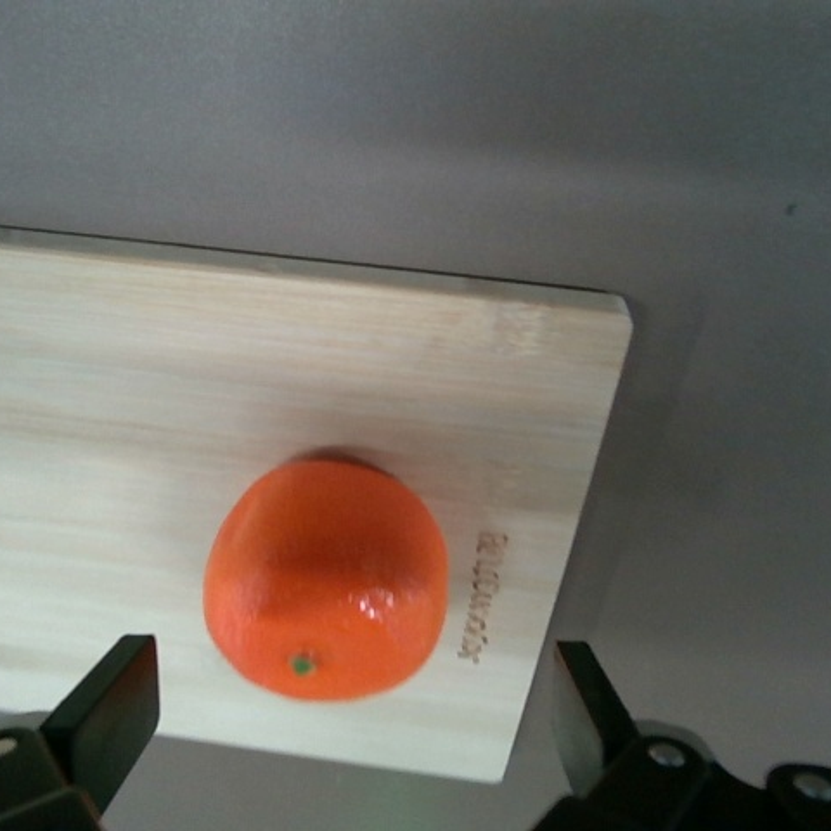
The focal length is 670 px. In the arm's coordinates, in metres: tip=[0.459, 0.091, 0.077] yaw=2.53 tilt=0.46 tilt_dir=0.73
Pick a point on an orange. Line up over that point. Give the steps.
Orange: at (326, 575)
Spot straight below the gripper: (368, 613)
Gap right in the picture ≈ -0.011 m
Gap up in the picture ≈ 0.011 m
Picture right, in the arm's axes = (cos(yaw), sin(yaw)) = (cos(2.53), sin(2.53)) = (-0.819, 0.574)
Picture up, in the arm's axes = (-sin(yaw), cos(yaw)) = (-0.574, -0.819)
Move = gap right · picture right + gap up · picture up = -0.011 · (-0.819, 0.574) + 0.011 · (-0.574, -0.819) = (0.003, -0.015) m
New position = tip + move = (0.459, 0.091) + (0.003, -0.015) = (0.462, 0.076) m
Distance to move = √(0.003² + (-0.015)²) = 0.015 m
Lined up before moving (within 0.02 m)? 0.015 < 0.02, so yes
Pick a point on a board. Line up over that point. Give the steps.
Board: at (64, 405)
Spot straight below the gripper: (368, 613)
Gap right in the picture ≈ -0.107 m
Gap up in the picture ≈ 0.032 m
Picture right, in the arm's axes = (cos(yaw), sin(yaw)) = (cos(2.53), sin(2.53)) = (-0.819, 0.574)
Picture up, in the arm's axes = (-sin(yaw), cos(yaw)) = (-0.574, -0.819)
Move = gap right · picture right + gap up · picture up = -0.107 · (-0.819, 0.574) + 0.032 · (-0.574, -0.819) = (0.069, -0.088) m
New position = tip + move = (0.459, 0.091) + (0.069, -0.088) = (0.528, 0.003) m
Distance to move = √(0.069² + (-0.088)²) = 0.112 m
Lined up before moving (within 0.02 m)? 0.112 ≥ 0.02, so no
